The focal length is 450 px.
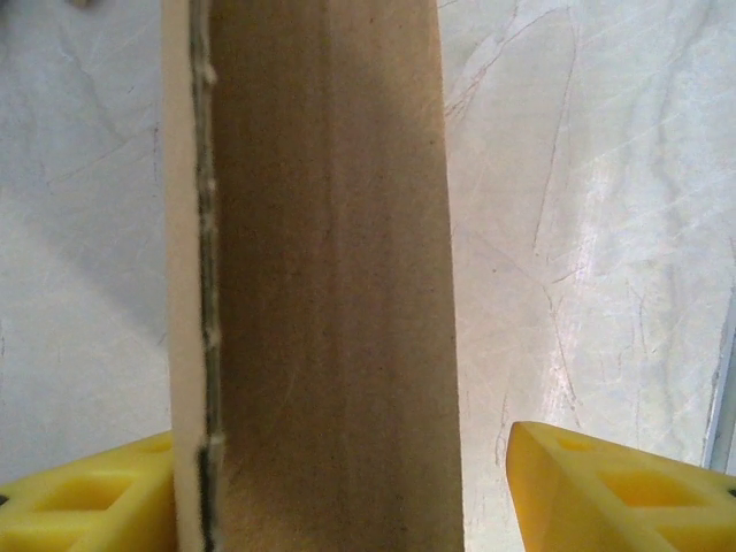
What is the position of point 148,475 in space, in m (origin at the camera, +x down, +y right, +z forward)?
(0.030, -0.033, 0.069)

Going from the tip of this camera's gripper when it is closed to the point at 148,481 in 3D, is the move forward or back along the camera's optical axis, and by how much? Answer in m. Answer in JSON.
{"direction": "back", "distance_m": 0.026}

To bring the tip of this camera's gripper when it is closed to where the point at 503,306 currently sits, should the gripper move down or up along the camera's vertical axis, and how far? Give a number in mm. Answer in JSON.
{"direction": "up", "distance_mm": 22}

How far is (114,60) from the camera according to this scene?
0.704ft

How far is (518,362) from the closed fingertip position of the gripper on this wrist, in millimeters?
134

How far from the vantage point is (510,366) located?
0.678 ft

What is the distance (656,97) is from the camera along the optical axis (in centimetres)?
20.8

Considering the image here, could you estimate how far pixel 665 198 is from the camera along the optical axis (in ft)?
0.68

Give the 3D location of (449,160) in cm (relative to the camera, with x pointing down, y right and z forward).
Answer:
(-5.4, 4.1, 21.0)

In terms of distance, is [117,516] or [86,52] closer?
[117,516]

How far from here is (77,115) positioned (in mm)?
214

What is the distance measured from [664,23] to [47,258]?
31.0 centimetres

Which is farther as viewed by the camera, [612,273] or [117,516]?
[612,273]

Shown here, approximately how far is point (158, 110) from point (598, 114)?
0.679ft

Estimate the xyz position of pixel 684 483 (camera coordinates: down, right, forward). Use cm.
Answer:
(3.0, 4.7, 6.5)

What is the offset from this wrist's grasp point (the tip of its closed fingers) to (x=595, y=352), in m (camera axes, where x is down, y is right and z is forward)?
(-0.001, 0.106, 0.113)

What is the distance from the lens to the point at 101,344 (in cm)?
21.2

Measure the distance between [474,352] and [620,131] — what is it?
4.84 inches

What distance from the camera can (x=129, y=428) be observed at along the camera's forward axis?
0.691ft

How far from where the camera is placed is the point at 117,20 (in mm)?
215

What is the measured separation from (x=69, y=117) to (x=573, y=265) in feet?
0.81

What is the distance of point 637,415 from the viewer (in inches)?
8.06

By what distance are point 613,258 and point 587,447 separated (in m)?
0.16

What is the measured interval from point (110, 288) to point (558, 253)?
21.0cm
